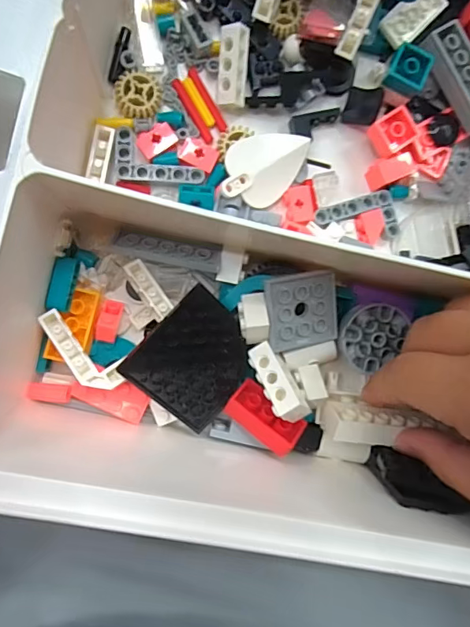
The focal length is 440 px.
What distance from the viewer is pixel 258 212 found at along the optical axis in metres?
0.20

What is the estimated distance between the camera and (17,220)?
0.447ft

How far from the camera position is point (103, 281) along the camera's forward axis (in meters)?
0.19

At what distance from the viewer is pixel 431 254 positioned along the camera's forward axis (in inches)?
8.64

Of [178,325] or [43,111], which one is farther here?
[178,325]

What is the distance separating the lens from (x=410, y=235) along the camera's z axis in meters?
0.22

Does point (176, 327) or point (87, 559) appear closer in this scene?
point (176, 327)

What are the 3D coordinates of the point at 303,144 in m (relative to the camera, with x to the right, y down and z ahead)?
(0.031, -0.077, 0.201)

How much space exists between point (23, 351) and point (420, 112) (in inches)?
8.40

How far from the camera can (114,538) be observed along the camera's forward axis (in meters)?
0.22

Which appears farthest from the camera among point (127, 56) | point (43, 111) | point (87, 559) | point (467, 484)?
point (87, 559)

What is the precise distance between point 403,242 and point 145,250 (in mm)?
125

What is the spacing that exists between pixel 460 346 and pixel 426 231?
94mm

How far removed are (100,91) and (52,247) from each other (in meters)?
0.07

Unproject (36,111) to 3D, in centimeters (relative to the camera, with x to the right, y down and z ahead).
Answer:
(-5.9, -6.0, 13.2)

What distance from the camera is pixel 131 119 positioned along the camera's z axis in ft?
0.65

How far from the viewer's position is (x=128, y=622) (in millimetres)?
218

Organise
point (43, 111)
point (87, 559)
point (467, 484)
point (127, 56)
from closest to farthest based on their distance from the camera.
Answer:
point (43, 111)
point (467, 484)
point (127, 56)
point (87, 559)

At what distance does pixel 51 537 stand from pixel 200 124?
0.679ft

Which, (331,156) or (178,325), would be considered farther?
(331,156)

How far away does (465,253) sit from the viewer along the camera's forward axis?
0.21 m

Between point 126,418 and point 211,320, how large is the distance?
57mm

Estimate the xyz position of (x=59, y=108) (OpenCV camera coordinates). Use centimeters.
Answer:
(-5.9, -6.9, 15.0)
